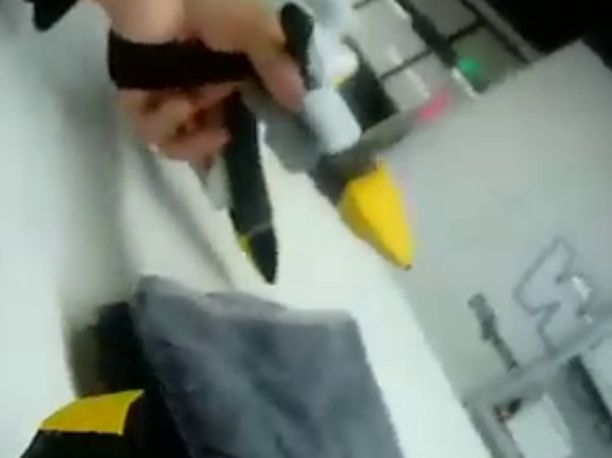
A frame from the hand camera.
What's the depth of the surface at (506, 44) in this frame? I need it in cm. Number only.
335
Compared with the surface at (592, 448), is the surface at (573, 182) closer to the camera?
no
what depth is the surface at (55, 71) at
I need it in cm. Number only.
25
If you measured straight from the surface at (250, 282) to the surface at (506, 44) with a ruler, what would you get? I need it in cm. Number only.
385
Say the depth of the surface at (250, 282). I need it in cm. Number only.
38
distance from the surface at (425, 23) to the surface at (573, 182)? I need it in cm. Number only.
217
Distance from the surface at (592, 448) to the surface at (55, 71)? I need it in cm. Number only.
293
